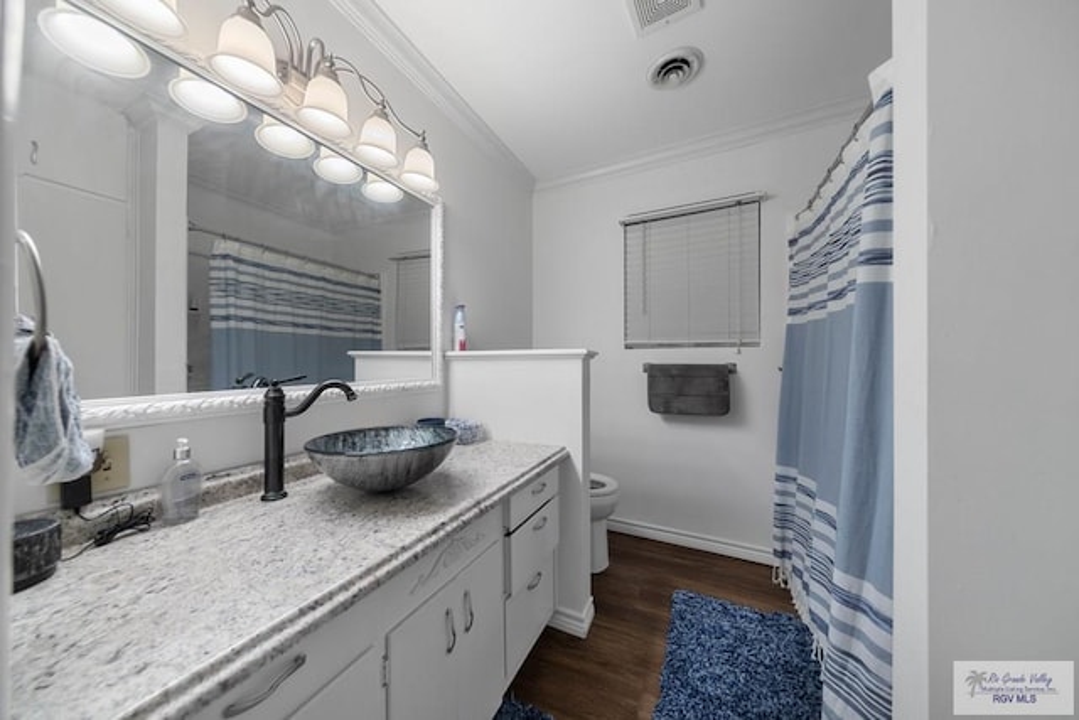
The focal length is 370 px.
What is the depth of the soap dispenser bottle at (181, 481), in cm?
74.4
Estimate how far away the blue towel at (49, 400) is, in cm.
38.6
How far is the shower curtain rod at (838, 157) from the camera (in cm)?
113.4
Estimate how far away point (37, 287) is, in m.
0.35
